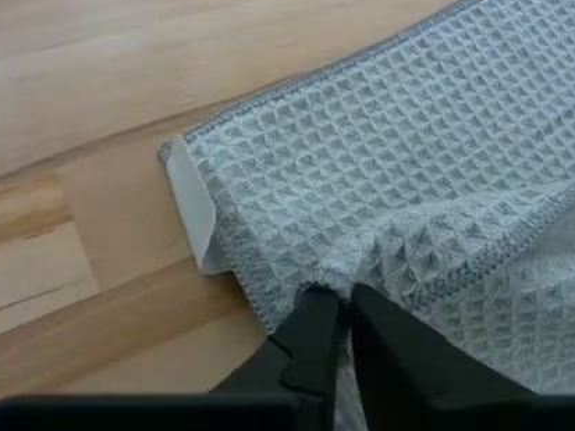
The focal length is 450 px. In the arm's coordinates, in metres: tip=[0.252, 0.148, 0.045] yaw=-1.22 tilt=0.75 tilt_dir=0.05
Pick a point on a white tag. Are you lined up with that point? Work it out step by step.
White tag: pixel (191, 218)
Where the gripper would land if lowered vertically: (302, 323)
Offset right in the picture ≈ -0.036 m
Offset up in the picture ≈ 0.031 m
Picture right, in the arm's axes = (cos(yaw), sin(yaw)) = (cos(-1.22), sin(-1.22)) = (0.344, -0.939)
Picture up, in the arm's axes = (-sin(yaw), cos(yaw)) = (0.939, 0.344)
Move = offset right · picture right + offset up · picture up = -0.036 · (0.344, -0.939) + 0.031 · (0.939, 0.344) = (0.017, 0.044) m
New position = tip + move = (0.252, 0.148) + (0.017, 0.044) = (0.269, 0.192) m
Length of the move = √(0.017² + 0.044²) = 0.047 m
Lined up (within 0.02 m)? 0.047 ≥ 0.02, so no
